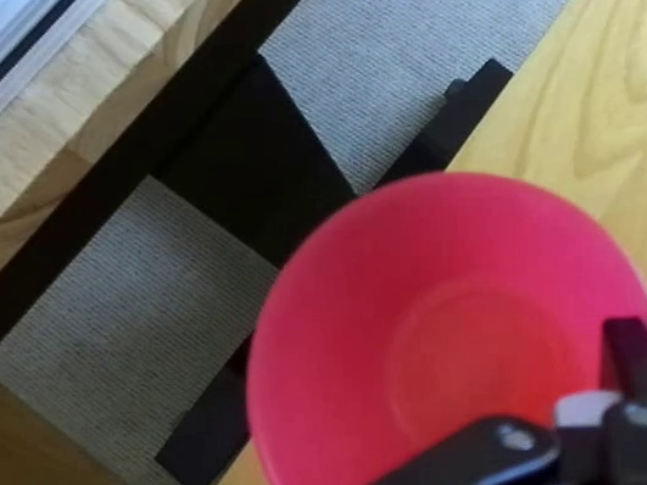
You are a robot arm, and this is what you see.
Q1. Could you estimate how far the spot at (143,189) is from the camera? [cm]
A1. Around 128.5 centimetres.

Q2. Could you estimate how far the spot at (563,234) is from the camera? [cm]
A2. Around 17.1 centimetres.

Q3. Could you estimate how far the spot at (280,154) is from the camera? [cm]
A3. Around 65.7 centimetres.

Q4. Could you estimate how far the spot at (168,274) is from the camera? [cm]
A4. Around 125.2 centimetres.

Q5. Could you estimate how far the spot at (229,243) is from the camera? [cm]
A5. Around 124.0 centimetres.

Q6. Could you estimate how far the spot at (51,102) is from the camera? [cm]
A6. Around 46.2 centimetres.

